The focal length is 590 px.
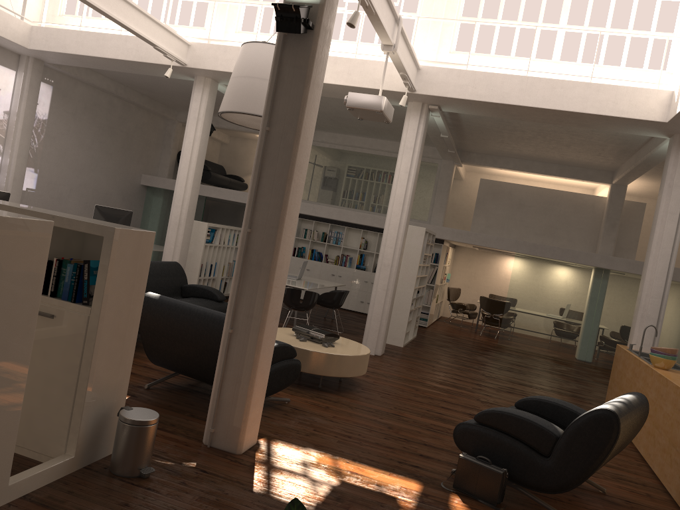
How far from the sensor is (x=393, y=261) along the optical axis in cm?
1153

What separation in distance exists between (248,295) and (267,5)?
8190 millimetres

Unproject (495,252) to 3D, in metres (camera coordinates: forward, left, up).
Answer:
(20.23, -5.33, 0.08)

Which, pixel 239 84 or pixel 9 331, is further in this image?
pixel 239 84

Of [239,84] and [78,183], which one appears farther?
[78,183]

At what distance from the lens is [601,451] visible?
16.7 feet

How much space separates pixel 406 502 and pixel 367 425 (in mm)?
1939

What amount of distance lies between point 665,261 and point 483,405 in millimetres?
4196

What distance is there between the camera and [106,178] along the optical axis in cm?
1778

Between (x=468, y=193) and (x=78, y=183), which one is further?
(x=468, y=193)

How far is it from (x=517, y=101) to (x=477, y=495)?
7.07 metres

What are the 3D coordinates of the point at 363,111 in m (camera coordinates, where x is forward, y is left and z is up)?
(8.45, -0.34, 2.06)

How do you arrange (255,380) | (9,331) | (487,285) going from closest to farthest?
(9,331) → (255,380) → (487,285)

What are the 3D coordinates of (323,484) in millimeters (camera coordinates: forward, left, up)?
(5167, 143, -2013)

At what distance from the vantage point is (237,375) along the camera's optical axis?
17.9ft

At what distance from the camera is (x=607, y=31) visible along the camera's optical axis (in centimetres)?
993

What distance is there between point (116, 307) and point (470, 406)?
5.96m

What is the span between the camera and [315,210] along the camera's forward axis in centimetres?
1773

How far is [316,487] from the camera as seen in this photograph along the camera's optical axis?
5.08 metres

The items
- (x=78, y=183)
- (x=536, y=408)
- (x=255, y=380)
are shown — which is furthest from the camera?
(x=78, y=183)

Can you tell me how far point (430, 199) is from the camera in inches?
703

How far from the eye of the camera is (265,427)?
633 cm

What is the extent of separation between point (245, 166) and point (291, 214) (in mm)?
18720
